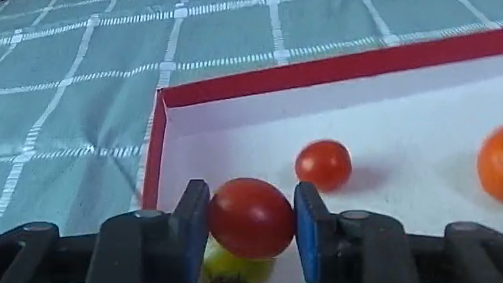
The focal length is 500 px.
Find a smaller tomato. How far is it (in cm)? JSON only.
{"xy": [323, 164], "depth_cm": 24.1}
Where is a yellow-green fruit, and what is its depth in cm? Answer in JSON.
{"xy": [237, 272], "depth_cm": 18.5}
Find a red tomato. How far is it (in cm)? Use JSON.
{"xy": [252, 218], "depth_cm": 13.4}
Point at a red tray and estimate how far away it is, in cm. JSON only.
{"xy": [404, 58], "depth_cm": 30.7}
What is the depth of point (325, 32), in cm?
41.9
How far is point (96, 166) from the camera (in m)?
0.293
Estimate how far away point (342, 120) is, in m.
0.301
